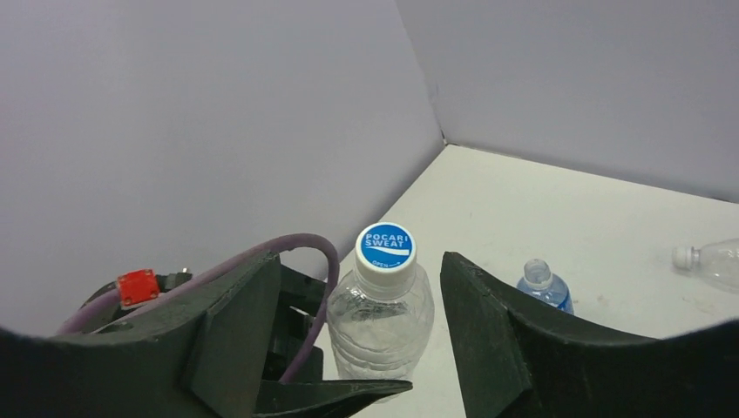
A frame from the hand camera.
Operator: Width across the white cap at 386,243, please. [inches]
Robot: 1.1 inches.
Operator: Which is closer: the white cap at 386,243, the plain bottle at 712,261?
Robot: The white cap.
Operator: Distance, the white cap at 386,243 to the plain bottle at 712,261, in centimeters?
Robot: 59.6 centimeters.
